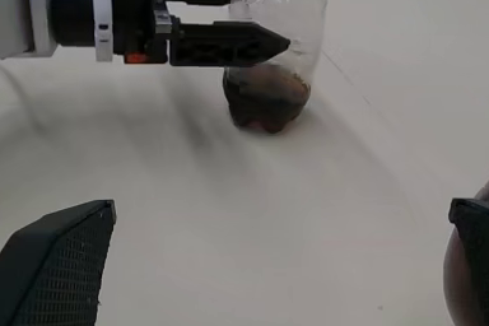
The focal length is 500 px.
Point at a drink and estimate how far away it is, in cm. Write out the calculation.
Location: (266, 96)
Edges: (227, 98), (307, 98)
Size in pixels = 307 - 227 = 80 px
Actual size ~ 6.1 cm
Distance from the camera = focal length * actual size / size in pixels = 500 * 6.1 / 80 = 38.1 cm
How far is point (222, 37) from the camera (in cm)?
31.0
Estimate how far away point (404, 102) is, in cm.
44.6
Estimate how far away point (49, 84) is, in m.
0.41
